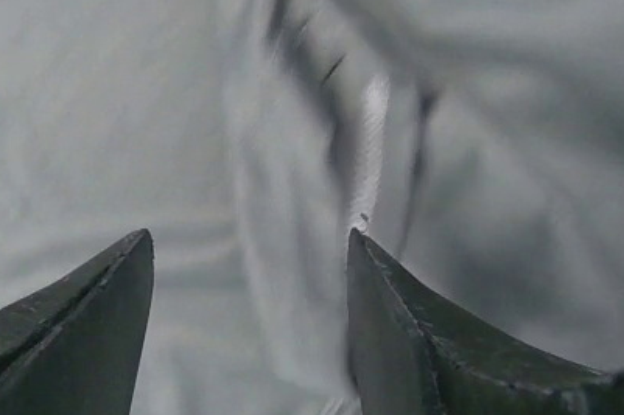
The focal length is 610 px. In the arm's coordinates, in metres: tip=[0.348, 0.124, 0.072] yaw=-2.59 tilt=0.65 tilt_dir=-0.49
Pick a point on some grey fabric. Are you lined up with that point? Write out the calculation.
Grey fabric: at (61, 27)
Going straight down, the gripper lands at: (316, 177)
Gap right in the picture ≈ -0.096 m
Gap up in the picture ≈ 0.044 m
Picture right, in the arm's axes = (cos(yaw), sin(yaw)) = (cos(-2.59), sin(-2.59)) = (-0.852, -0.524)
Picture up, in the arm's axes = (-sin(yaw), cos(yaw)) = (0.524, -0.852)
Move = gap right * picture right + gap up * picture up = -0.096 * (-0.852, -0.524) + 0.044 * (0.524, -0.852) = (0.105, 0.013) m
New position = tip + move = (0.348, 0.124) + (0.105, 0.013) = (0.453, 0.137) m
Length of the move = sqrt(0.105^2 + 0.013^2) = 0.106 m
Lined up (within 0.02 m)? 0.106 >= 0.02, so no
